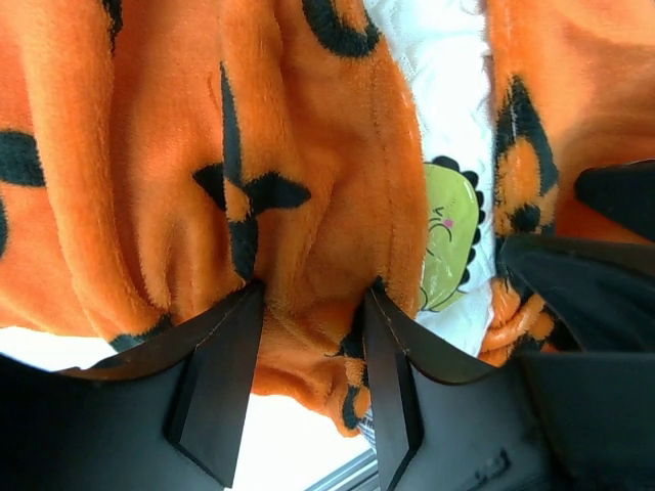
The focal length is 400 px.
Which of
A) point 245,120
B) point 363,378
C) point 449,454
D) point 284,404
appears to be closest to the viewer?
point 449,454

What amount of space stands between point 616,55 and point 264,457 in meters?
0.284

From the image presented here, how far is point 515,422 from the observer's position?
0.118 ft

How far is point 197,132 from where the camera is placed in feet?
0.366

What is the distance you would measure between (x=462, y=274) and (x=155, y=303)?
0.106m

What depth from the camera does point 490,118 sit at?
0.128 meters

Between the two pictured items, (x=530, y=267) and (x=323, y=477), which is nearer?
(x=530, y=267)

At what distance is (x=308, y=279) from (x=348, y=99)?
58 mm

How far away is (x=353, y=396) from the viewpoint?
0.520ft

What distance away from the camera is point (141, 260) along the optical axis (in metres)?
0.121

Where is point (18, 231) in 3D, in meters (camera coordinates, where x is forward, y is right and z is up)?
(0.117, -0.091, 0.005)

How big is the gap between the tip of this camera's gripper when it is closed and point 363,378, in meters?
0.039

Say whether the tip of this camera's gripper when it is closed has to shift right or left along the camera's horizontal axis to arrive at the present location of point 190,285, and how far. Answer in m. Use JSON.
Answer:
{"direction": "left", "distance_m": 0.037}

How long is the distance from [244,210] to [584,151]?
125 millimetres

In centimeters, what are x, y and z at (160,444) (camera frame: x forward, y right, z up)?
(6.4, -2.7, -3.1)

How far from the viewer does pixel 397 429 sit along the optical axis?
0.074m

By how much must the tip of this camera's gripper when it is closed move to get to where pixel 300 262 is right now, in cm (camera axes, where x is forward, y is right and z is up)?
(-2.2, -0.3, 1.2)

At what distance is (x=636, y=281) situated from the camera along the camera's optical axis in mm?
96

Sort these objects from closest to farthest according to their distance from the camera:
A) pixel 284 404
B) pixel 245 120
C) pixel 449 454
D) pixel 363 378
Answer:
1. pixel 449 454
2. pixel 245 120
3. pixel 363 378
4. pixel 284 404

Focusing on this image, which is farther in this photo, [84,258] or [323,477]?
[323,477]

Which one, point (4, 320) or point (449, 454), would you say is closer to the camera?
point (449, 454)

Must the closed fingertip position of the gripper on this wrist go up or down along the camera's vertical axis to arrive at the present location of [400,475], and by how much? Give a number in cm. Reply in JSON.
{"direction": "down", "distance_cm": 2.8}

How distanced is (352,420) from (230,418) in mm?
73

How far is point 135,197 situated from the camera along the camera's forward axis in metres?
0.114

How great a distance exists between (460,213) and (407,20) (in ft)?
0.204

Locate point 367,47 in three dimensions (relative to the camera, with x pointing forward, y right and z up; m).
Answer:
(0.109, 0.011, 0.055)

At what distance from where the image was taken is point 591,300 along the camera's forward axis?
11.4 centimetres
